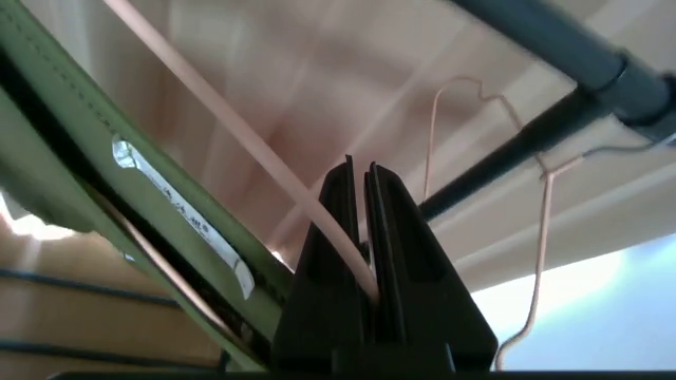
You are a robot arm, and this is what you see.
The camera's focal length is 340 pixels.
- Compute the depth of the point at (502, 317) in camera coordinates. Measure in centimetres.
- 110.5 cm
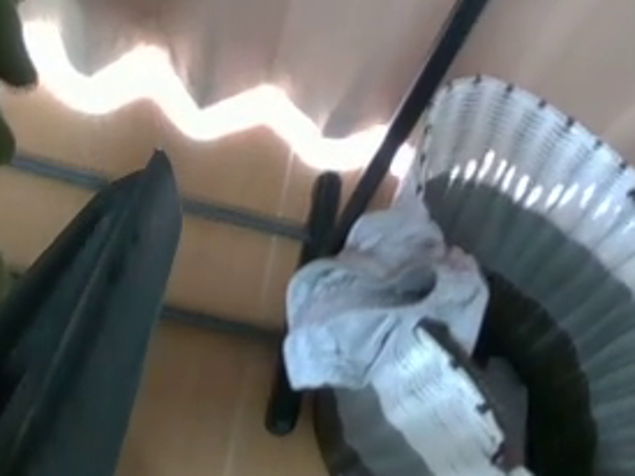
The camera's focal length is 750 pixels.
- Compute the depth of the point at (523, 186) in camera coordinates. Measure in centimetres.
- 84.4 cm
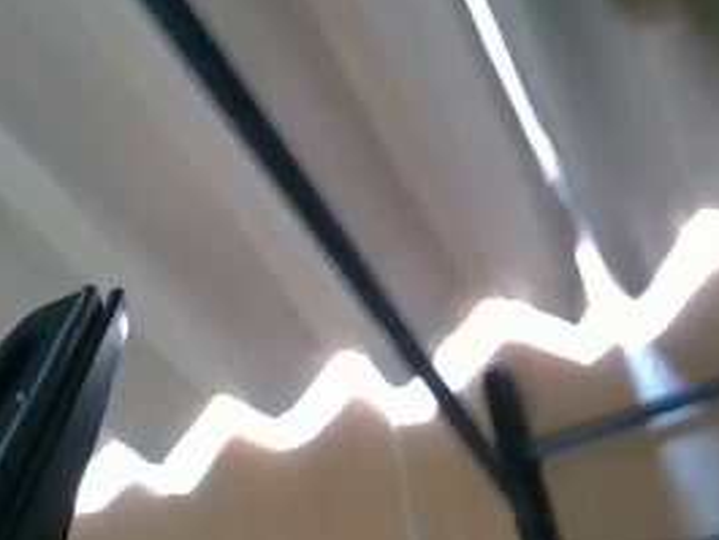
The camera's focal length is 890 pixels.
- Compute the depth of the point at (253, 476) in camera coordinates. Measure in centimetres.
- 111.3 cm
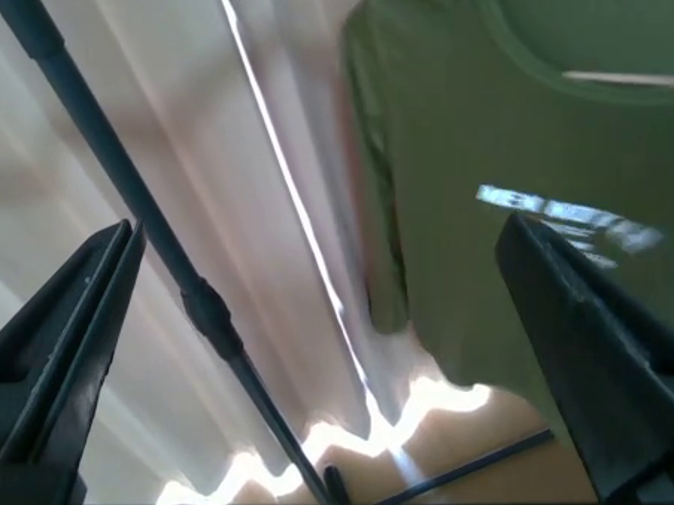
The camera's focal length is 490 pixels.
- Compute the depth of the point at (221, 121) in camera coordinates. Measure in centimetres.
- 57.0 cm
